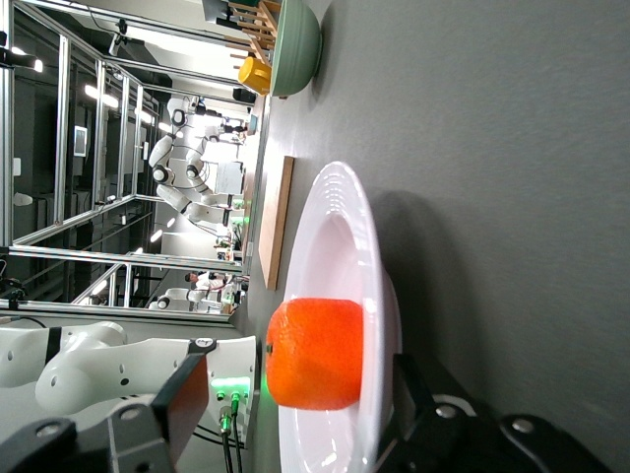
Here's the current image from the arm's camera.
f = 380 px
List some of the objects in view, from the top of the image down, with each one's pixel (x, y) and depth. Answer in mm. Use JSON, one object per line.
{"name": "green bowl", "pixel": [298, 41], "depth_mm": 481}
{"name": "yellow mug", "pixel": [254, 74], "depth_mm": 896}
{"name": "white plate", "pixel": [336, 254], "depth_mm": 267}
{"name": "orange fruit", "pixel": [314, 348], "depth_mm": 195}

